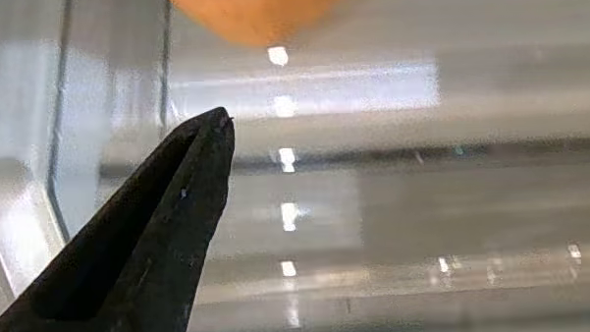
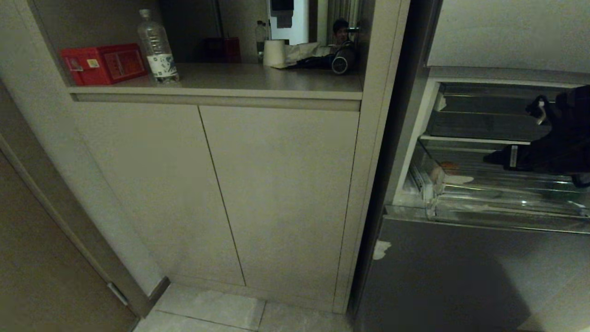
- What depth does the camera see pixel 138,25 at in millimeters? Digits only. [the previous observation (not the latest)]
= 296
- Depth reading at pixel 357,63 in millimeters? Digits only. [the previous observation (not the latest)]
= 292
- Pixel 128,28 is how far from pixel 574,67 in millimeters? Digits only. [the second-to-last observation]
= 201
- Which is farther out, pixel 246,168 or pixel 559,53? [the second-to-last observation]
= pixel 246,168
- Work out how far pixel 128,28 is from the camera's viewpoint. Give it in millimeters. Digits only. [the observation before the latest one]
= 296
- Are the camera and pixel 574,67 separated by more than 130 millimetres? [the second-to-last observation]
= Yes.
